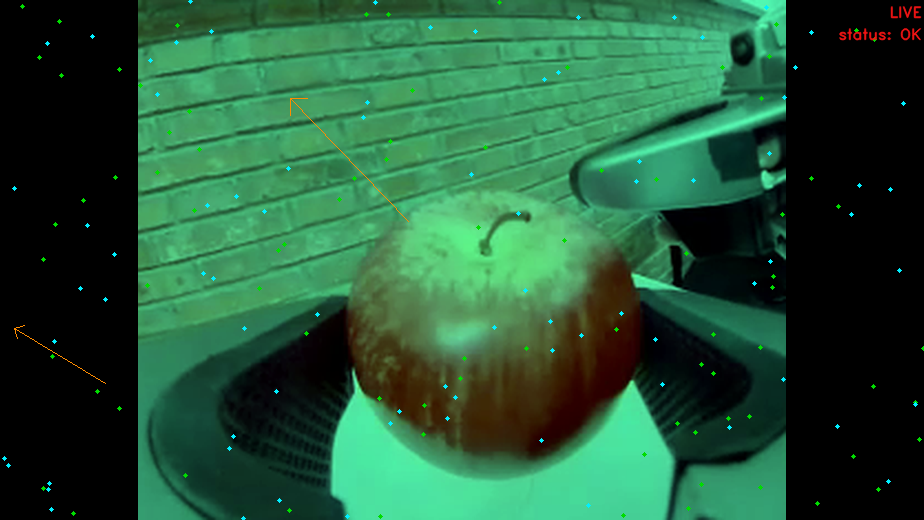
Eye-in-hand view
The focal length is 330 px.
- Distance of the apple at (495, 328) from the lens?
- Roughly 65 mm from the viewpoint.
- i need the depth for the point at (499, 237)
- Close to 74 mm.
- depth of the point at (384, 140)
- The point at (384, 140) sits about 569 mm away.
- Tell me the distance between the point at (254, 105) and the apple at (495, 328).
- My estimate is 573 mm.
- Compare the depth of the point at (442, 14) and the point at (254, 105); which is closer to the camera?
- It's the point at (254, 105).
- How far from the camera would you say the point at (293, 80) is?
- About 468 mm.
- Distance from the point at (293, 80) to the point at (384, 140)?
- About 188 mm, straight-line.
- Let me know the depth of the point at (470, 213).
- It's roughly 81 mm from the lens.
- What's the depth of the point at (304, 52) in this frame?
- Its depth is about 458 mm.
